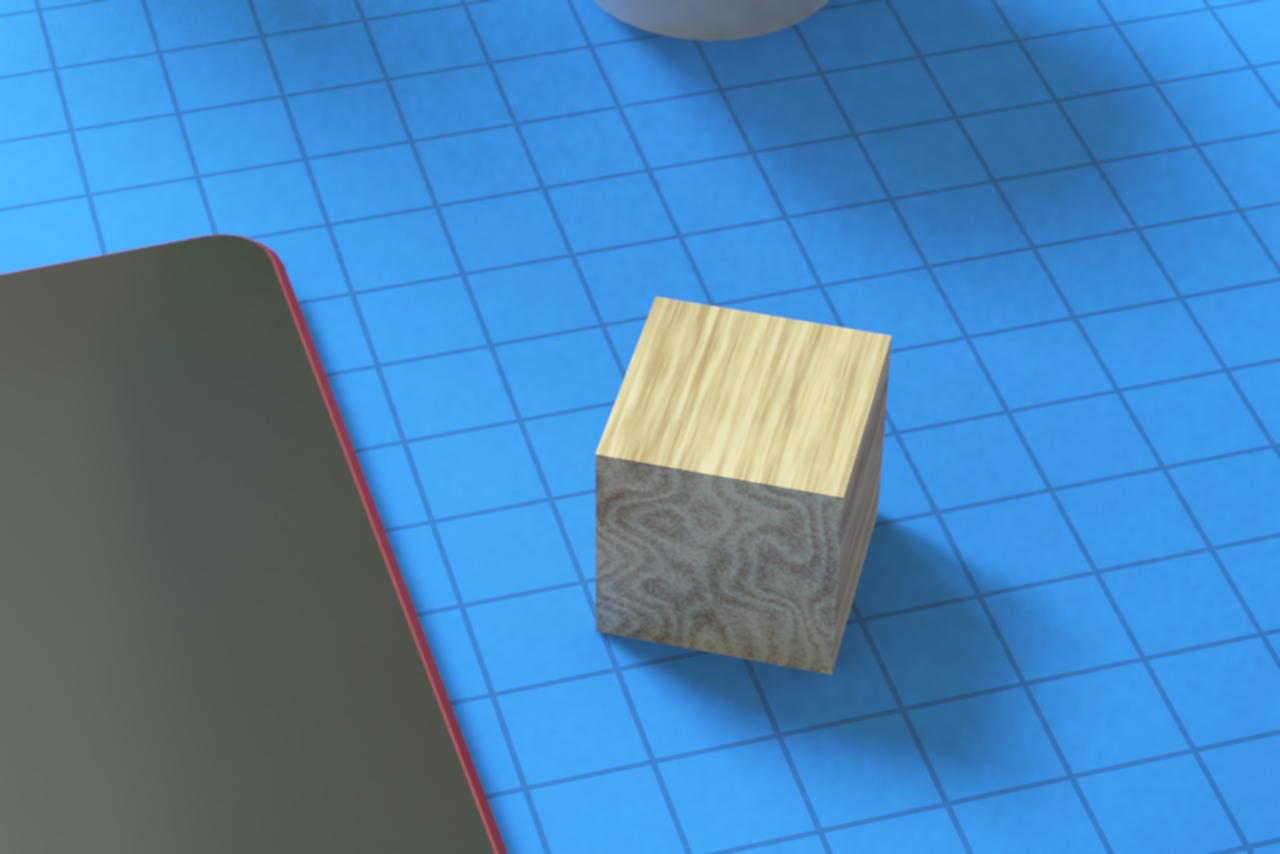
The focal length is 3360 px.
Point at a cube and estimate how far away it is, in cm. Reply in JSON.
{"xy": [740, 483], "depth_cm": 46.0}
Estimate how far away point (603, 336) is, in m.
0.535
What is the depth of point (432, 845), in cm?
44.6
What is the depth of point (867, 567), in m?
0.497
